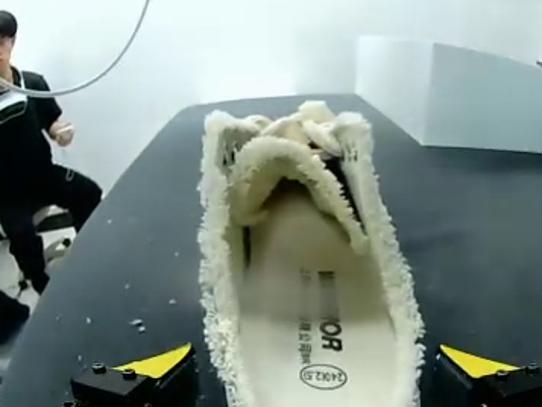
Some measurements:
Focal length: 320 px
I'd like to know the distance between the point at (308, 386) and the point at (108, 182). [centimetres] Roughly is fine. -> 189 centimetres
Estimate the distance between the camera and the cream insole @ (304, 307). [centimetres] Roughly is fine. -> 13 centimetres
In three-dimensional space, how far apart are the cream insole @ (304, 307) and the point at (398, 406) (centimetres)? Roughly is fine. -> 6 centimetres
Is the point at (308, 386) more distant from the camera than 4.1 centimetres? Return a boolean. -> True
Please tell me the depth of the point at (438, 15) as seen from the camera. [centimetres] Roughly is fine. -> 126 centimetres
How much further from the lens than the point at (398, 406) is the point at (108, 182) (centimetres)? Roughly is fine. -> 162 centimetres
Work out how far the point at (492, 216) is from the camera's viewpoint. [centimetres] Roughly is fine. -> 23 centimetres
